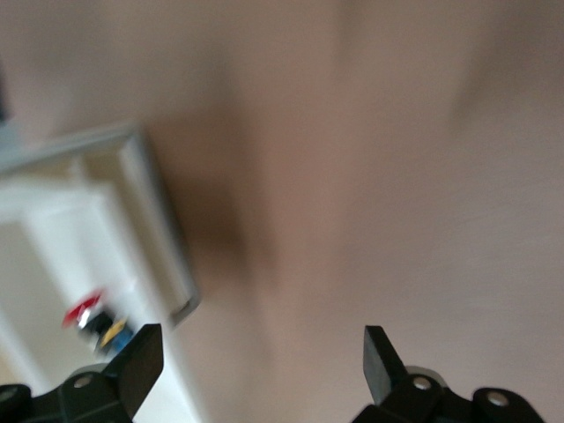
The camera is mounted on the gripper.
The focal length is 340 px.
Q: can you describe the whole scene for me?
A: two black gripper fingers poke in from the bottom of the frame over a blurry, brownish-pink surface. on the left there's a pale, open box-like thing with a grey edge, and a small cluster of red, black, yellow and blue sits in it. the background is out of focus with soft shadows.
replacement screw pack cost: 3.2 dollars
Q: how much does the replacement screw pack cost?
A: 3.2 dollars
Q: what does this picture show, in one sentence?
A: it's a blurry close-up from a robot gripper's camera, with two black fingers in front of a plain brownish surface and a pale open container on the left.
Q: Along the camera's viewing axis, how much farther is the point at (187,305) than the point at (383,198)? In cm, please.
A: It's 23.5 cm deeper.
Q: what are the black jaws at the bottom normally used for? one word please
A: gripping
